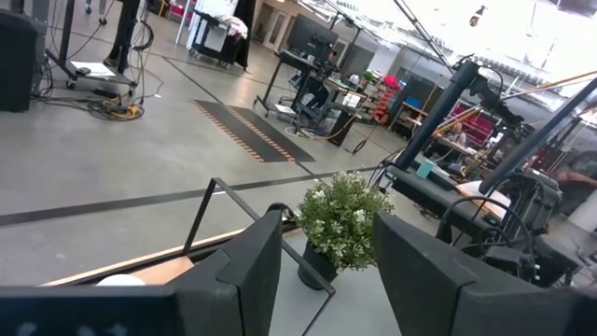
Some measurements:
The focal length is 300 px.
what depth is the surface at (394, 36) at
Measure in m.
As far as I can tell, the surface at (394, 36) is 4.87 metres from the camera.

what depth is the surface at (133, 85) at
Measure in m.
As far as I can tell, the surface at (133, 85) is 2.85 metres from the camera.

what depth is the surface at (261, 183) at
Measure in m.
As far as I can tell, the surface at (261, 183) is 2.55 metres from the camera.

what depth is the surface at (358, 43) at
Measure in m.
As far as I can tell, the surface at (358, 43) is 4.94 metres from the camera.

what depth is the surface at (18, 84) at
Measure in m.
As far as I can tell, the surface at (18, 84) is 1.91 metres from the camera.

what depth is the surface at (339, 267) at
Measure in m.
As far as I can tell, the surface at (339, 267) is 0.46 metres from the camera.

How far away does the surface at (549, 45) sit from the point where this was shot (m)?
The distance from the camera to the surface at (549, 45) is 4.10 metres.

